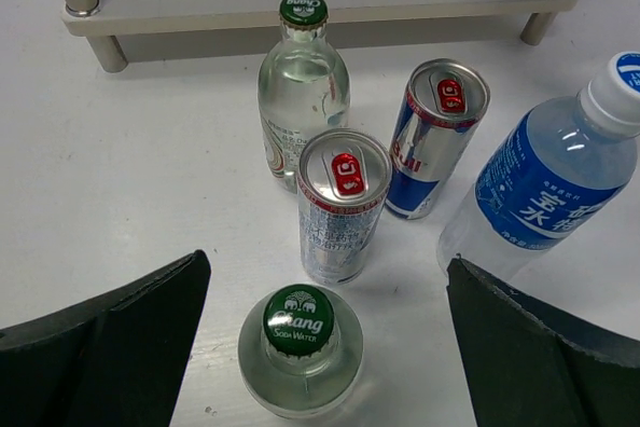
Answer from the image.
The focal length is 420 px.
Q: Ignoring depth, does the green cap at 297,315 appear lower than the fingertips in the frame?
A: Yes.
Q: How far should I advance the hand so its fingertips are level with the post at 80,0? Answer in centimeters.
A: About 28.2 centimeters.
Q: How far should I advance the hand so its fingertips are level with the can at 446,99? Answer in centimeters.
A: About 13.9 centimeters.
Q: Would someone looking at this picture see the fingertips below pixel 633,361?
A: No.
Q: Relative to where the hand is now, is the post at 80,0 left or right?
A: Left.
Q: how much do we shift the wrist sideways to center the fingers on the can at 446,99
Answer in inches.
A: 2.7 inches to the right.
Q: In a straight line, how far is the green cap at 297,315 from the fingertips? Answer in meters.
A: About 0.022 meters.
